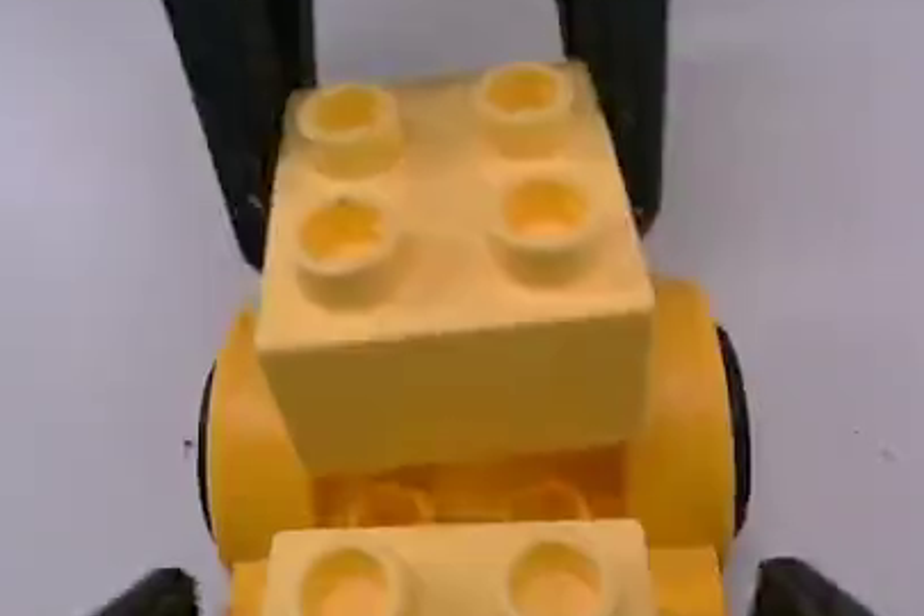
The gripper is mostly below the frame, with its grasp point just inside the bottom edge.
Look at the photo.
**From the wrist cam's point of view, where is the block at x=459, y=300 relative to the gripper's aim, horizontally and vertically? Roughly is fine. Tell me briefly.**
Roughly 0 centimetres to the left and 4 centimetres up.

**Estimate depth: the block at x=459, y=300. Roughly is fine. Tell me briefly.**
7 centimetres from the camera.

